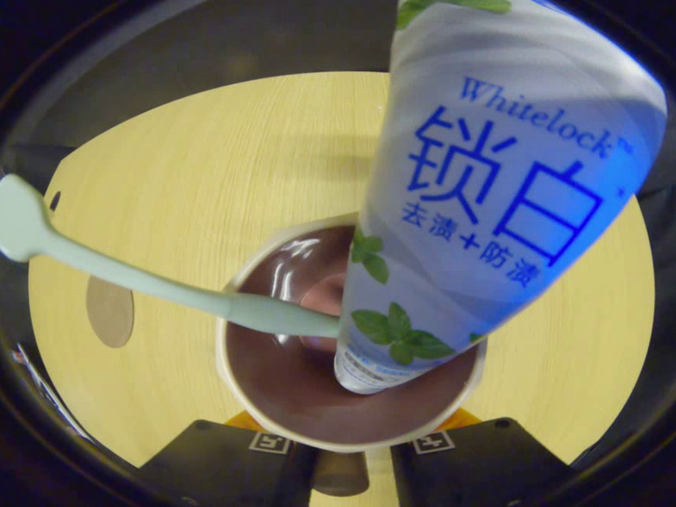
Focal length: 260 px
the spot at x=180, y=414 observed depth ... 14 cm.
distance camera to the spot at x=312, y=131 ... 20 cm.
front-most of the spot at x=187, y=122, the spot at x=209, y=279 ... The spot at x=209, y=279.
